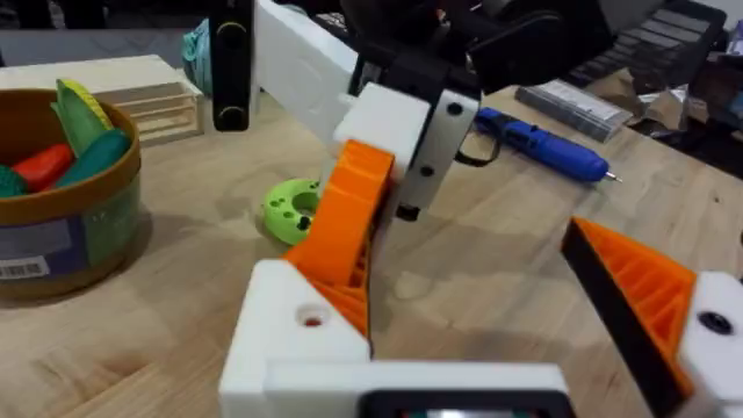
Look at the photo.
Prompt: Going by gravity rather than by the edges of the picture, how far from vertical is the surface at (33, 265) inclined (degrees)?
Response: approximately 3°

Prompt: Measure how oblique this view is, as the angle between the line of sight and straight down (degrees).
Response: approximately 53°

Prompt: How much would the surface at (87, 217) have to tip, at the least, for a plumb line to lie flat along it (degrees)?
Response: approximately 3°

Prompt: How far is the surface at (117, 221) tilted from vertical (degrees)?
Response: approximately 3°

